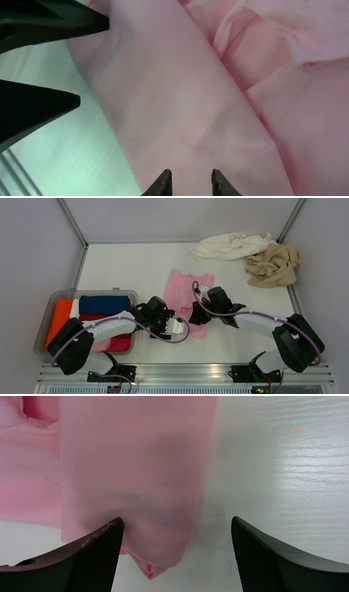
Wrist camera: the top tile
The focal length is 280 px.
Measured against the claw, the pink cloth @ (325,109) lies right.
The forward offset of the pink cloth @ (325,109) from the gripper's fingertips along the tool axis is 0.03 metres.
